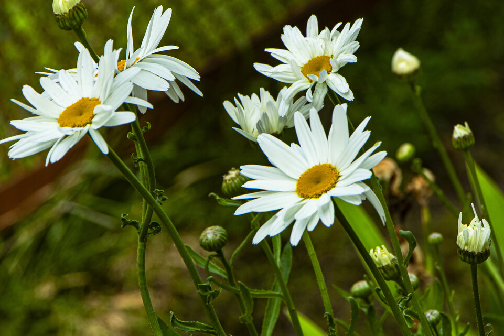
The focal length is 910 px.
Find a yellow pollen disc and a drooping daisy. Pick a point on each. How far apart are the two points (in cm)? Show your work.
Yellow pollen disc: at (317, 181), depth ~ 40.8 cm
Drooping daisy: at (310, 175), depth ~ 41.0 cm
Offset in the image plane ~ 0.4 cm
Depth offset = 41.0 - 40.8 = 0.2 cm
Straight-line distance = sqrt(offset in the image plane**2 + depth offset**2) = sqrt(0.4**2 + 0.2**2) = 0.4 cm
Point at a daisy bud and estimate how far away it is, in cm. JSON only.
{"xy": [473, 239], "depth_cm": 41.3}
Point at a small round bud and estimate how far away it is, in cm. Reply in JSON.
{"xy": [68, 9], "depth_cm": 44.1}
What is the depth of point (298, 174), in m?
0.42
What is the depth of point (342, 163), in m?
0.41
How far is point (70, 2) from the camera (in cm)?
44.0
